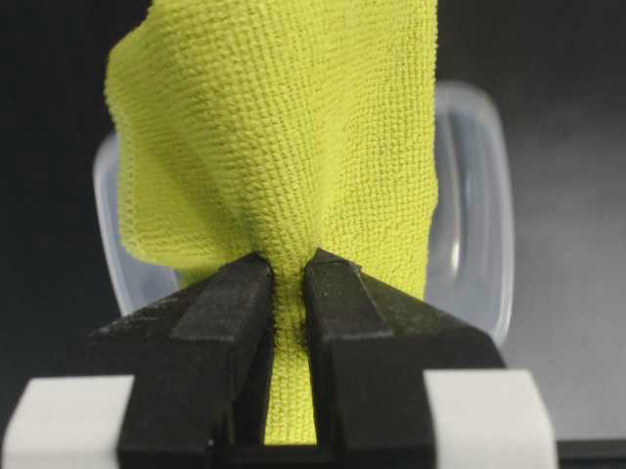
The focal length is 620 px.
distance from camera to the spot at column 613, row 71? 340 millimetres
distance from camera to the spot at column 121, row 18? 337 millimetres
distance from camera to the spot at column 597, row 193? 350 millimetres
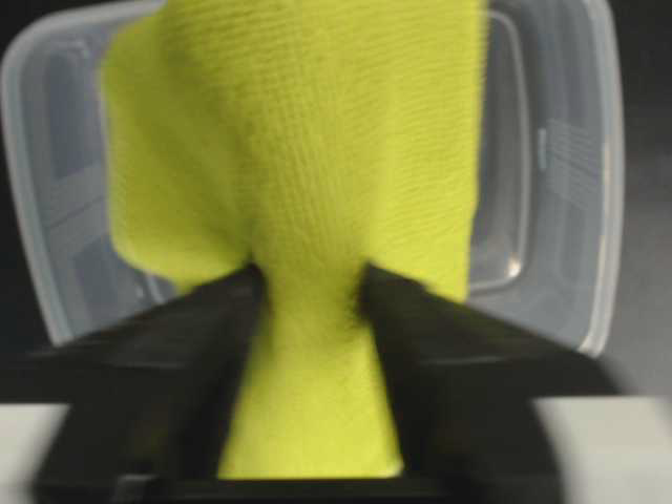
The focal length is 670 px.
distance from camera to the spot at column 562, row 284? 285 millimetres
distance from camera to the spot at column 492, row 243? 293 millimetres
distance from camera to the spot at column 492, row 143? 282 millimetres
